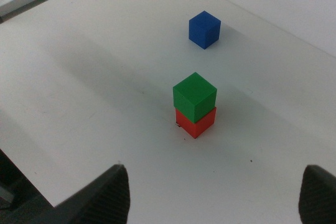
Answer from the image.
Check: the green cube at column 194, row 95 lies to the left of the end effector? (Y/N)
Y.
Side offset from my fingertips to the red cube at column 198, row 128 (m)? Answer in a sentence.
The left-right offset of the red cube at column 198, row 128 with respect to the end effector is 0.010 m to the left.
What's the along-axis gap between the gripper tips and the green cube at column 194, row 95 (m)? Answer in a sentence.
Depth-wise, along the approach, the green cube at column 194, row 95 lies in front of the fingers by 0.308 m.
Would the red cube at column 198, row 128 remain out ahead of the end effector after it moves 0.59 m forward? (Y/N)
N.
